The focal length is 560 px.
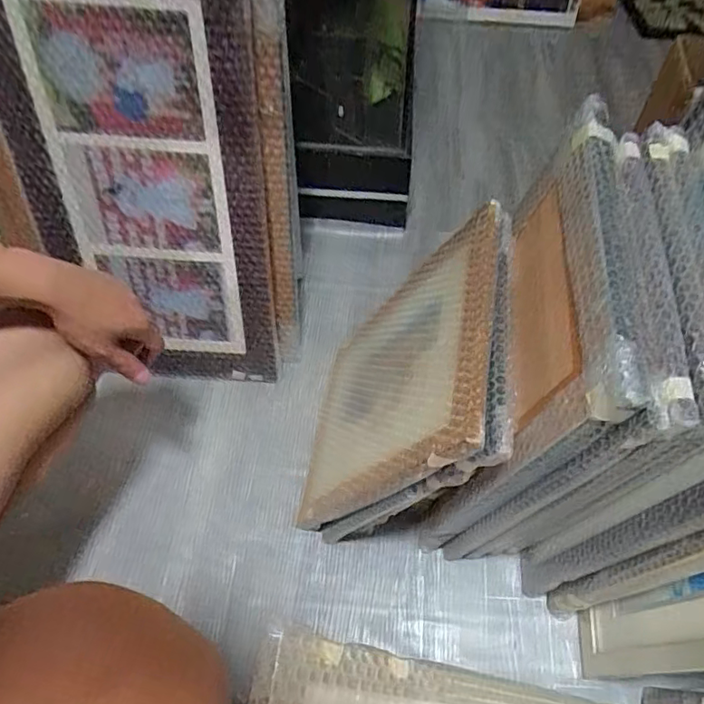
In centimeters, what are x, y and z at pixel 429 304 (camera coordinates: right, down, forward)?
(9.1, -4.8, 63.9)

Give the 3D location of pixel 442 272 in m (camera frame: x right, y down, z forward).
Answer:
(0.106, -0.085, 0.647)

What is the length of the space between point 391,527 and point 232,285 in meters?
0.393

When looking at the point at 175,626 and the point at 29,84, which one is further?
the point at 29,84

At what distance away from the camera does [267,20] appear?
654mm

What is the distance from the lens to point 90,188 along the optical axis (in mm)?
749

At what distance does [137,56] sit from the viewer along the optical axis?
2.205 feet

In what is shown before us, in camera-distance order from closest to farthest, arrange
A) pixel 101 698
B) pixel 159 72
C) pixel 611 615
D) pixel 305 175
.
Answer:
1. pixel 101 698
2. pixel 611 615
3. pixel 159 72
4. pixel 305 175

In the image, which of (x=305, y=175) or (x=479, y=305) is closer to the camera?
(x=479, y=305)

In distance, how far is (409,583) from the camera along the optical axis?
26.75 inches

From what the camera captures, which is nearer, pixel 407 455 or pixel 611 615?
pixel 407 455

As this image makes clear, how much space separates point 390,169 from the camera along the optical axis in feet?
3.130

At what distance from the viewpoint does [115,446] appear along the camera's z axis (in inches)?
31.79

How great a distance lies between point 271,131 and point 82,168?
233 millimetres

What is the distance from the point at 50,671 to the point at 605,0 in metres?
1.820

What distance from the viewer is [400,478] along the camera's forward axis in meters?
0.526

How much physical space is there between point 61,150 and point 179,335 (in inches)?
10.07

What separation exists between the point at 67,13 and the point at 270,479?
1.857ft

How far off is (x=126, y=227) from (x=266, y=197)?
0.186 m

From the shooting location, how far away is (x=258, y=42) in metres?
0.664

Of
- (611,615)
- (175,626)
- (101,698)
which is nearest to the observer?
(101,698)

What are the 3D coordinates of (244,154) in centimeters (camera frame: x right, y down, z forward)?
(-12.2, -22.4, 71.2)

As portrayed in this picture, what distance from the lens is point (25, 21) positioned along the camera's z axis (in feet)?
2.200
